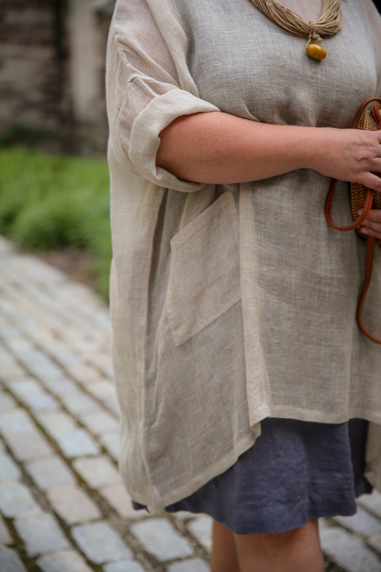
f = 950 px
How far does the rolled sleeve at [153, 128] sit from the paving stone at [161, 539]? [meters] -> Best guess: 1.17m.
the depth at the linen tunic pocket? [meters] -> Roughly 1.49m.
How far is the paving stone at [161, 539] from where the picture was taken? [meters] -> I'd estimate 2.21m.
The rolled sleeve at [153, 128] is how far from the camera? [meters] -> 1.37m or so.
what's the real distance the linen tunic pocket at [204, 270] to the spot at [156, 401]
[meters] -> Best guess: 0.24m.
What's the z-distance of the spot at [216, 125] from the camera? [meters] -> Its depth is about 1.39m.
